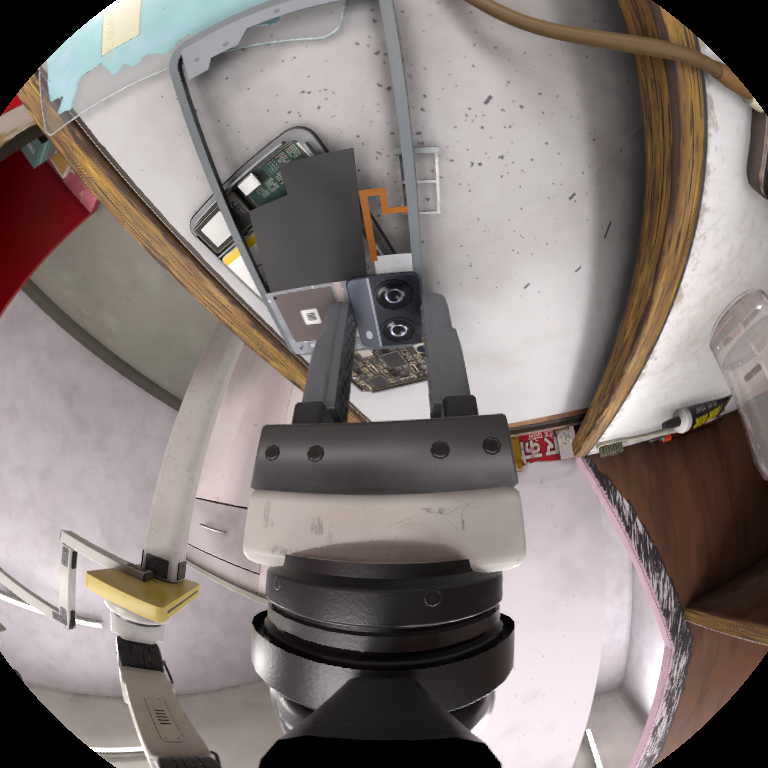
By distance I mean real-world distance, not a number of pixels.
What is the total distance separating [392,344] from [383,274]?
42 millimetres

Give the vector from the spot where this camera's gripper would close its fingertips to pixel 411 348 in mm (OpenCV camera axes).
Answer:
(14, 13, 35)

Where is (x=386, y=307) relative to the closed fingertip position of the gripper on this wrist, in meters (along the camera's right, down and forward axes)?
(0.000, 0.000, -0.004)

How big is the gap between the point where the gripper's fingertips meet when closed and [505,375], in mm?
106

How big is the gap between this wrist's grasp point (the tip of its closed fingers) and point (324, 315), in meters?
0.030

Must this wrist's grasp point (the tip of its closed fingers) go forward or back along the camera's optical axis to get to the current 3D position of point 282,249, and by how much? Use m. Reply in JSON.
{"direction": "back", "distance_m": 0.027}

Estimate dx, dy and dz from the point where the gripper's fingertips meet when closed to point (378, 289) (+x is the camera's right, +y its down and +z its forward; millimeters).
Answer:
(-4, -6, -13)

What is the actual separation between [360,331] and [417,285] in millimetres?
37

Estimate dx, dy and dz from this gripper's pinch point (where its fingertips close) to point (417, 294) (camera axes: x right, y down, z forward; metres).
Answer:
(0.013, -0.005, -0.010)

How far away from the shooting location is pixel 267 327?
0.514 feet

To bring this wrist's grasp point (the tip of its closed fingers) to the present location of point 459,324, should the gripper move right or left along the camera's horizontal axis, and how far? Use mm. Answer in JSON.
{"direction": "right", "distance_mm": 40}

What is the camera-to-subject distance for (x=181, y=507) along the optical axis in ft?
1.471

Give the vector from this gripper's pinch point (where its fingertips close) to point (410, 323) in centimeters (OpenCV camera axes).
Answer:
(1.1, 0.5, 0.3)

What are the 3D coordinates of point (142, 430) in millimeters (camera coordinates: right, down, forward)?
(-1772, 341, 1518)

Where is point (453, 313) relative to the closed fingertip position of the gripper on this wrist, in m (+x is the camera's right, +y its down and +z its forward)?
(0.035, -0.003, 0.015)

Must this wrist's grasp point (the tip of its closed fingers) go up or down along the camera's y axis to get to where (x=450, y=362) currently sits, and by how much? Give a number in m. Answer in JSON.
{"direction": "down", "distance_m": 0.026}

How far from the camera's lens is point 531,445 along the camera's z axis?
3.099 ft

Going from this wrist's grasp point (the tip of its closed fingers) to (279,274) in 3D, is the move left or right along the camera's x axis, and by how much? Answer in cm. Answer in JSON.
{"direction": "left", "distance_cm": 4.6}

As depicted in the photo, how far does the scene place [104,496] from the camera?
3.625 feet

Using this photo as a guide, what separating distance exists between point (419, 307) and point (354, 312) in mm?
29
